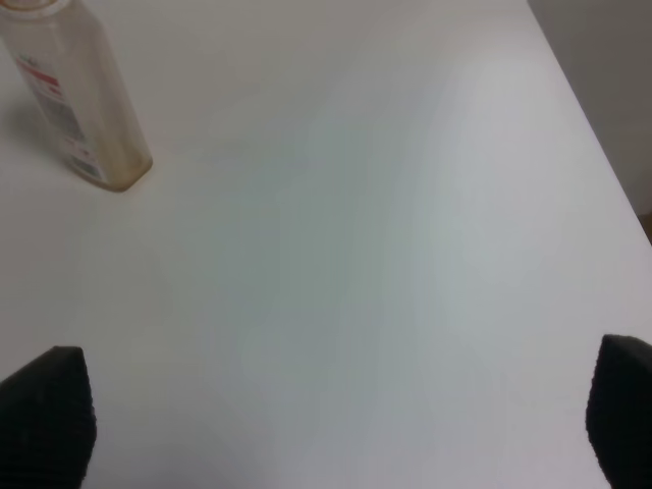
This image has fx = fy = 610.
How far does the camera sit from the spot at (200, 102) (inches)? About 18.7 inches
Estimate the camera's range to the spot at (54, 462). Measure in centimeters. About 10.3 centimeters
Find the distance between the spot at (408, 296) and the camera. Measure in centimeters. About 37.3 centimeters
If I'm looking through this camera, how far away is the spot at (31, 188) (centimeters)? About 42.8 centimeters
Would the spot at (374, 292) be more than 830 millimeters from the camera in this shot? No
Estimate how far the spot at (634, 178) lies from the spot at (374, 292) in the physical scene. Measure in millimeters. About 862 millimeters
